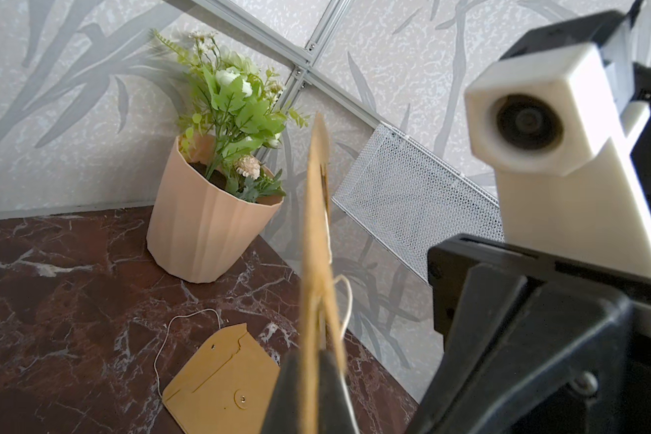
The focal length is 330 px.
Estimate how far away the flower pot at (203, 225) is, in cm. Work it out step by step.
Actual size ≈ 16.2 cm
Edge pixels: (157, 196), (246, 247)
Apparent size = √((246 - 157)² + (247 - 196)²) = 103 px
Distance from the camera = focal length · actual size / apparent size = 330 · 16.2 / 103 = 51.9 cm
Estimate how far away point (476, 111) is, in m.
0.108
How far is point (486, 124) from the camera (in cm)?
10.8
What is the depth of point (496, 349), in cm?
10.3
